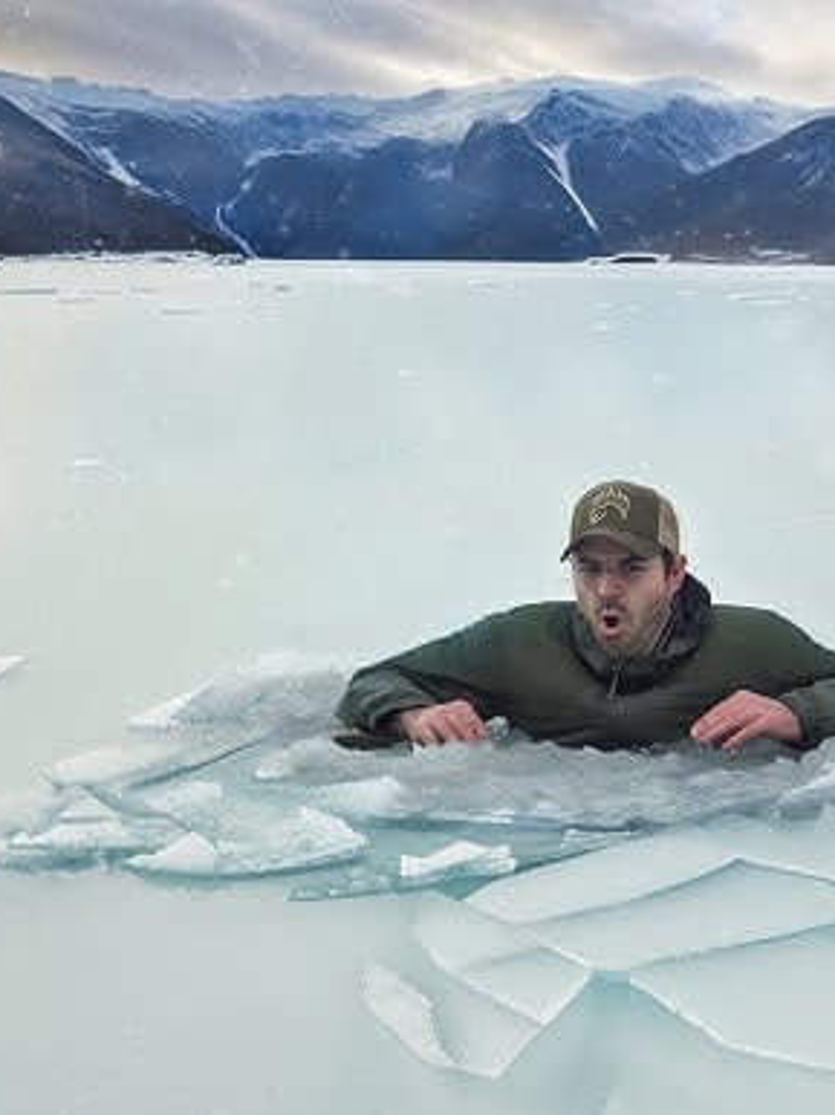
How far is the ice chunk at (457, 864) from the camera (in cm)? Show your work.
Opposite edges: (396, 868), (516, 858)
Actual span ~ 27.3 cm
Apparent span = sqrt((516 - 396)**2 + (868 - 858)**2) = 120 px
Focal length ~ 1590 px
Depth = focal length * actual span / apparent span = 1590 * 27.3 / 120 = 361.7 cm
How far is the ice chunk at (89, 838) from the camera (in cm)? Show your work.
Opposite edges: (10, 838), (146, 836)
Actual span ~ 32.3 cm
Apparent span = sqrt((146 - 10)**2 + (838 - 836)**2) = 136 px
Depth = focal length * actual span / apparent span = 1590 * 32.3 / 136 = 377.6 cm
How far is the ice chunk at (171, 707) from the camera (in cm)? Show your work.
Opposite edges: (125, 722), (208, 686)
Actual span ~ 28.1 cm
Apparent span = sqrt((208 - 125)**2 + (722 - 686)**2) = 90 px
Depth = focal length * actual span / apparent span = 1590 * 28.1 / 90 = 496.4 cm
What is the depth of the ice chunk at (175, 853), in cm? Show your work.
Opposite edges: (130, 859), (218, 863)
Actual span ~ 20.2 cm
Apparent span = sqrt((218 - 130)**2 + (863 - 859)**2) = 88 px
Depth = focal length * actual span / apparent span = 1590 * 20.2 / 88 = 365.0 cm
